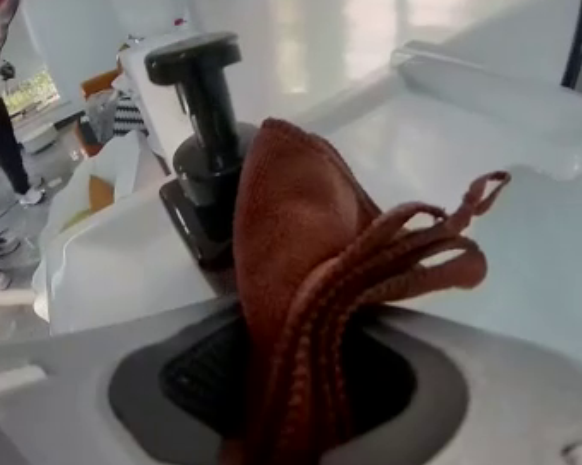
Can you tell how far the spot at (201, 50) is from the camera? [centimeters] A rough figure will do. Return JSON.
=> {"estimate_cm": 7}
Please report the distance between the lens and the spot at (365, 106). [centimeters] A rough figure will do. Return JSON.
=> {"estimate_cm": 30}
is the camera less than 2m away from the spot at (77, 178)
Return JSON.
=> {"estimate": true}
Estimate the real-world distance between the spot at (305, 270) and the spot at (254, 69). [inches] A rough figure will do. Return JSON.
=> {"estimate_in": 32}
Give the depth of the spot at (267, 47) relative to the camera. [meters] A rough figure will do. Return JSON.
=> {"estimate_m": 0.59}
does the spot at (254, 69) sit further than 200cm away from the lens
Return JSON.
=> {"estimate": false}
